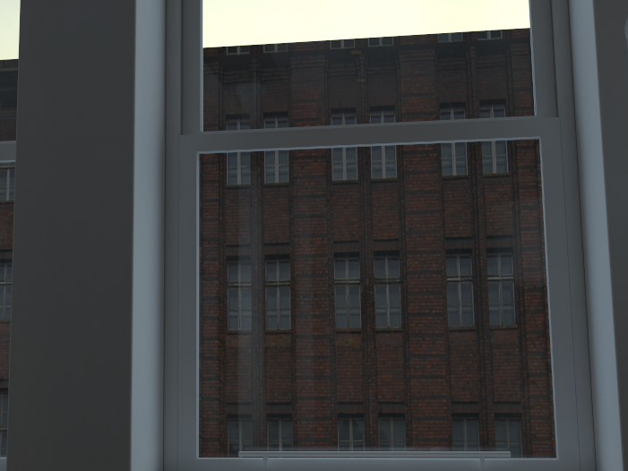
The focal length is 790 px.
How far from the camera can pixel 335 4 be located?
2.89 metres

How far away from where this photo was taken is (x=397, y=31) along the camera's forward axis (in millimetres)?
2854

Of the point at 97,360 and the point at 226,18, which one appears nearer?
the point at 97,360

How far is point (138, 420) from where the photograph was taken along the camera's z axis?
2.48m

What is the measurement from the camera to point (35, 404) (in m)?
2.45

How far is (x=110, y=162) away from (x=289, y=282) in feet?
2.38

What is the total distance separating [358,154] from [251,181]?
0.39m

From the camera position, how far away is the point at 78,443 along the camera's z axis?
2.42 metres

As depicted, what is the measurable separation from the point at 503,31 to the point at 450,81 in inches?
10.2

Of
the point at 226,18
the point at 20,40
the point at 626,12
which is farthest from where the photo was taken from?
the point at 226,18

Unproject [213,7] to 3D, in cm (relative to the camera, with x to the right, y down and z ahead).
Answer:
(-37, -85, 294)

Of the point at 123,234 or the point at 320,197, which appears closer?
the point at 123,234

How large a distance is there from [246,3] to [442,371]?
1501 mm

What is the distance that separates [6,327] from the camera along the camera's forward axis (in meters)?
2.84

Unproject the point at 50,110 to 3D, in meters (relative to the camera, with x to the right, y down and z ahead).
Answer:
(-0.85, -0.40, 2.57)

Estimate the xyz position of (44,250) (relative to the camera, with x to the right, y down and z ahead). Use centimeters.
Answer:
(-85, 5, 251)

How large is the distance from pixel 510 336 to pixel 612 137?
0.73 metres

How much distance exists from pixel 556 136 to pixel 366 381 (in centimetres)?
105

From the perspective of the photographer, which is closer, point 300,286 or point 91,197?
point 91,197

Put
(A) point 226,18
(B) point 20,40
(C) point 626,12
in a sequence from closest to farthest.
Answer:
(C) point 626,12, (B) point 20,40, (A) point 226,18

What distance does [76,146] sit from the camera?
8.34ft

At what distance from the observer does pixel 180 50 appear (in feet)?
9.54

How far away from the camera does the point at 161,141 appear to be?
111 inches
